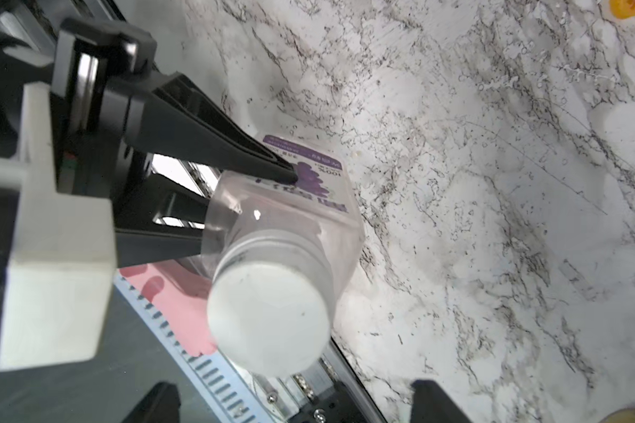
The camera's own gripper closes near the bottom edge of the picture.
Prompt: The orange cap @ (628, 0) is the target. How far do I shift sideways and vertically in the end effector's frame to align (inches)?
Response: 11 inches to the right, then 4 inches up

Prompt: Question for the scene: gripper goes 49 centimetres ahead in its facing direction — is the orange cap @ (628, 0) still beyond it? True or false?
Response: false

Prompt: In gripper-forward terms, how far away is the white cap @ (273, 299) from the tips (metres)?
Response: 0.03 metres

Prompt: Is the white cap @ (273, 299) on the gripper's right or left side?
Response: left

